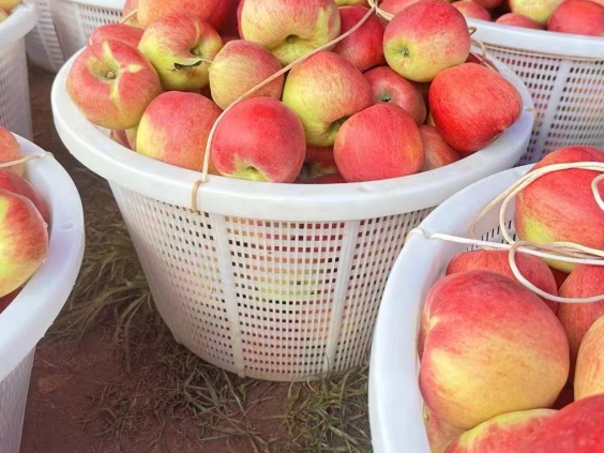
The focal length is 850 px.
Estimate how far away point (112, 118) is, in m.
0.788
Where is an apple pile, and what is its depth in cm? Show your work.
Position in the image: (307, 103)
Edge pixels: (82, 51), (519, 96)
Size in pixels = sqrt((519 - 82)^2 + (96 - 51)^2) = 439 px
Physical size ≈ 41.0 cm
Distance from the camera = focal length * physical size / size in pixels = 850 * 41.0 / 439 = 79.4 cm
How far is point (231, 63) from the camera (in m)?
0.757
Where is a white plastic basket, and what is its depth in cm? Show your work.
Position in the image: (271, 247)
Edge pixels: (133, 241), (512, 164)
Size in pixels = sqrt((512 - 133)^2 + (241 - 164)^2) = 387 px
Physical size ≈ 35.3 cm
Distance from the camera = focal length * physical size / size in pixels = 850 * 35.3 / 387 = 77.5 cm
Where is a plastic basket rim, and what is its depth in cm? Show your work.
Position in the image: (266, 192)
Edge pixels: (64, 145), (514, 162)
Size in pixels = sqrt((514 - 64)^2 + (162 - 145)^2) = 450 px
Physical size ≈ 37.9 cm
Distance from the camera = focal length * physical size / size in pixels = 850 * 37.9 / 450 = 71.6 cm
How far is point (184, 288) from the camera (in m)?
0.828
